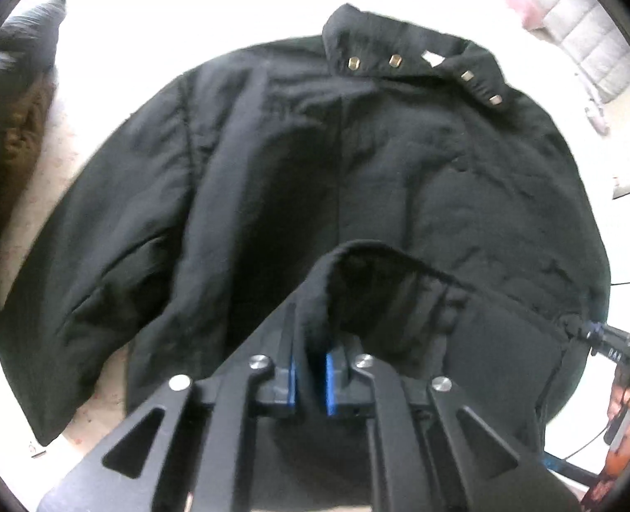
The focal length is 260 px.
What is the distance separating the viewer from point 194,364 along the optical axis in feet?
0.45

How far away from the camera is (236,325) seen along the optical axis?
0.507ft

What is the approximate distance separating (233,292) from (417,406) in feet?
0.40

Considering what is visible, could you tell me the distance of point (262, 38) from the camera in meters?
0.21

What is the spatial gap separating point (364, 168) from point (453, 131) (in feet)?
0.41

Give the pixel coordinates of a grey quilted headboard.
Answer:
[589,51]

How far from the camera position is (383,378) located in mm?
70

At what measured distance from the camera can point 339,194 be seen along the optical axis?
0.630 feet

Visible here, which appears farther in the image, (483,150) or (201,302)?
(483,150)

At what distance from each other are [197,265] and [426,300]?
163 millimetres

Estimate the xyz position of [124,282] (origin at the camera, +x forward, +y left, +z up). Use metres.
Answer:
(0.134, 0.126, -0.018)

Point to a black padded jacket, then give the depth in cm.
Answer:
(361,175), 19.5 cm

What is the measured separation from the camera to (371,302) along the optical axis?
0.17 m

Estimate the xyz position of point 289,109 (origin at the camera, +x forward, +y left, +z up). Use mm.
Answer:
(167, 19, 108)

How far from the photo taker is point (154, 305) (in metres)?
0.15

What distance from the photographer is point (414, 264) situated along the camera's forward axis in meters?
0.18

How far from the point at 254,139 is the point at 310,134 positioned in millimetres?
43

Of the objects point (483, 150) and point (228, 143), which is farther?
point (483, 150)
